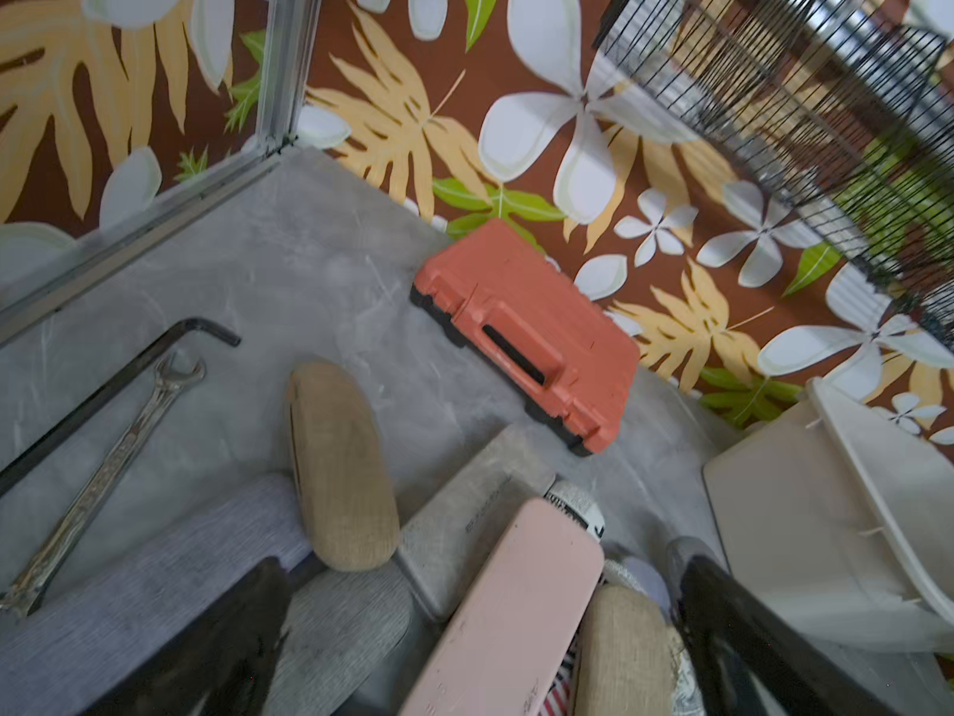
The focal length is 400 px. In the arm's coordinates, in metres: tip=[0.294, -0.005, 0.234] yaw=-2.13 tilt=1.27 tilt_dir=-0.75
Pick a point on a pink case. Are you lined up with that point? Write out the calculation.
Pink case: at (495, 660)
Where the gripper would land, going straight down: (306, 677)
Error right in the picture ≈ 0.106 m
Error up in the picture ≈ 0.011 m
Picture right, in the arm's axes = (cos(yaw), sin(yaw)) = (cos(-2.13), sin(-2.13)) = (-0.531, -0.848)
Picture up, in the arm's axes = (-sin(yaw), cos(yaw)) = (0.848, -0.531)
Move = error right × picture right + error up × picture up = 0.106 × (-0.531, -0.848) + 0.011 × (0.848, -0.531) = (-0.047, -0.096) m
Goal = tip + move = (0.294, -0.005) + (-0.047, -0.096) = (0.247, -0.101) m
Distance to move = √((-0.047)² + (-0.096)²) = 0.107 m
Lined up (within 0.02 m)? 0.107 ≥ 0.02, so no
